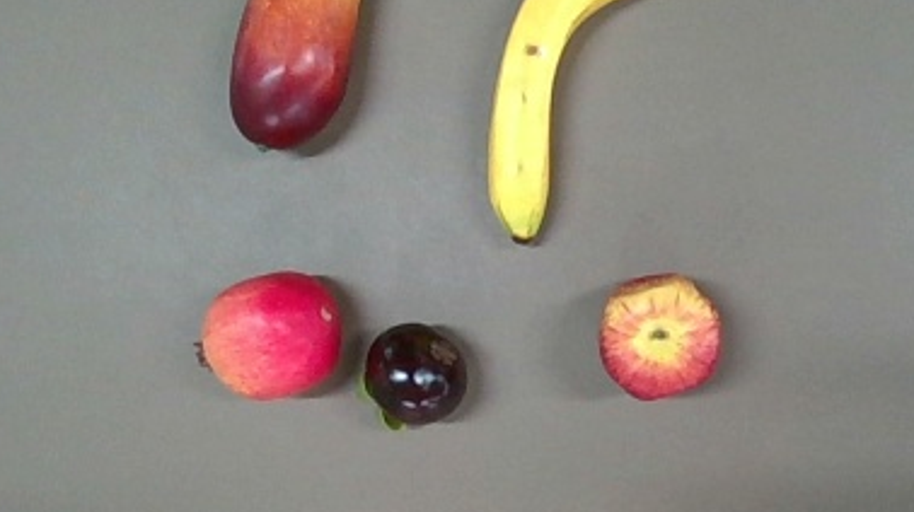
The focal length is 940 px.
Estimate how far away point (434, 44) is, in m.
0.56
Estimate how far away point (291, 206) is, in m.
0.58
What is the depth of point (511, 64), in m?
0.52
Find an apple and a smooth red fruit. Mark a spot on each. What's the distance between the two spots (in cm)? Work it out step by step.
Apple: at (663, 320), depth ≈ 50.9 cm
Smooth red fruit: at (291, 61), depth ≈ 52.0 cm
Offset in the image plane ≈ 25.1 cm
Depth offset = 52.0 − 50.9 = 1.1 cm
Total distance = √(offset in the image plane² + depth offset²) = √(25.1² + 1.1²) = 25.1 cm
